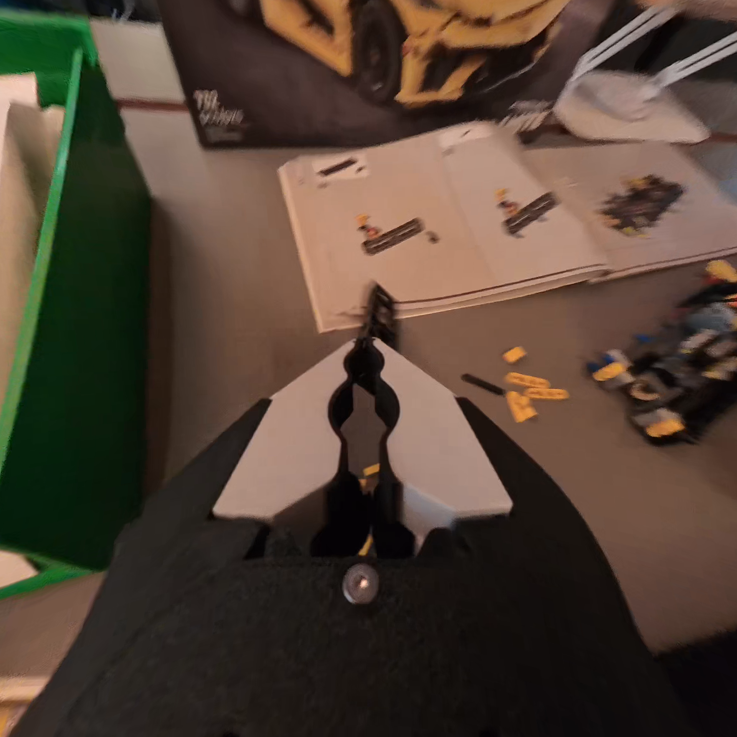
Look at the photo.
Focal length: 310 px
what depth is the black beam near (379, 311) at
22.8 cm
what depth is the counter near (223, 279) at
24.3 cm
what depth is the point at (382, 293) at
24.2 cm
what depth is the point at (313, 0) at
23.0 cm
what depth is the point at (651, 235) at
32.8 cm
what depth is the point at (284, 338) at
22.8 cm
